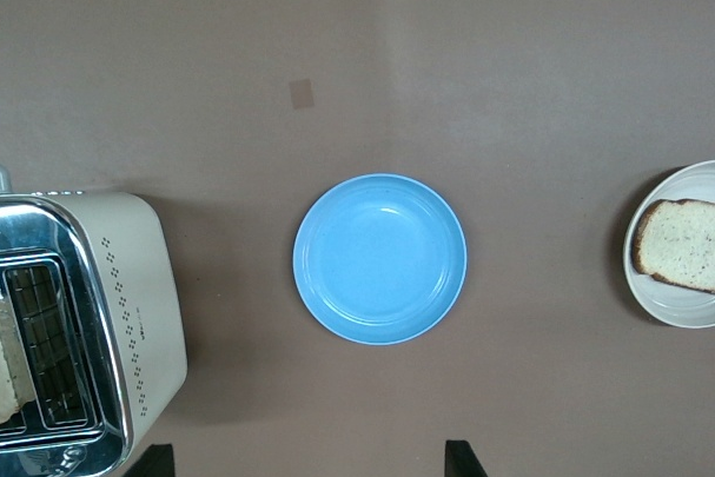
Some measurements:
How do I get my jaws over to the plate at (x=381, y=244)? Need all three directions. right by 5.5 cm, then up by 7.0 cm, then forward by 37.7 cm
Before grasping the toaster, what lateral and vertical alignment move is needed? left by 19.8 cm, then up by 5.9 cm
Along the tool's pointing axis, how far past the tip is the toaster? 19.7 cm
